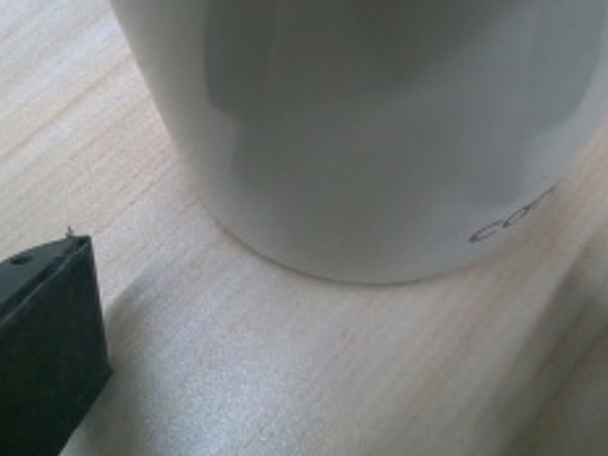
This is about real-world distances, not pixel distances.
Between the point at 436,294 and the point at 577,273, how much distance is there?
3.1 centimetres

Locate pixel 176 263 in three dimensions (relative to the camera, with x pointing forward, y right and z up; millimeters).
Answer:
(125, -28, -8)

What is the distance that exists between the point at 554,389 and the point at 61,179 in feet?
0.39

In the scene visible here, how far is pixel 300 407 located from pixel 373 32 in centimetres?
7.7

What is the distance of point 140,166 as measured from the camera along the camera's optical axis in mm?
136

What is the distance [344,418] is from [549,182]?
0.06m

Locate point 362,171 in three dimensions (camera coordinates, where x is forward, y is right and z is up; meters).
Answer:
(0.084, 0.009, 0.008)

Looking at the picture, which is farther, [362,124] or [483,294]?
[483,294]

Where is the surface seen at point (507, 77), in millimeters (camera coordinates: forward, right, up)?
(67, 24, 18)

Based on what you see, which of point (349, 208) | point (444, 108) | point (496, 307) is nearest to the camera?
point (444, 108)

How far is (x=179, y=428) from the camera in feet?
0.36

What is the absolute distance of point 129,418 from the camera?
106mm

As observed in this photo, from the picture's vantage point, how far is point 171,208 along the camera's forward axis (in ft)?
0.43

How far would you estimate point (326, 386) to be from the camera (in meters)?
0.11

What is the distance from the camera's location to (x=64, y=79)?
148 mm

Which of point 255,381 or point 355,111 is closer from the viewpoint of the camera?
point 355,111

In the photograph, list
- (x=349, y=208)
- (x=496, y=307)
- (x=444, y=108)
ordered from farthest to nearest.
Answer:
(x=496, y=307) > (x=349, y=208) > (x=444, y=108)

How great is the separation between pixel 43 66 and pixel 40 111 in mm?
15

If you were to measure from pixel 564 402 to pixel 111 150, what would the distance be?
0.12 metres

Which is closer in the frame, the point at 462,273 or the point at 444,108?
the point at 444,108

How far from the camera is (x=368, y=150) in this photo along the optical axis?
0.260ft

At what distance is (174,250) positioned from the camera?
0.13 meters

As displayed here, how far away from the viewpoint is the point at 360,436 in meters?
0.11
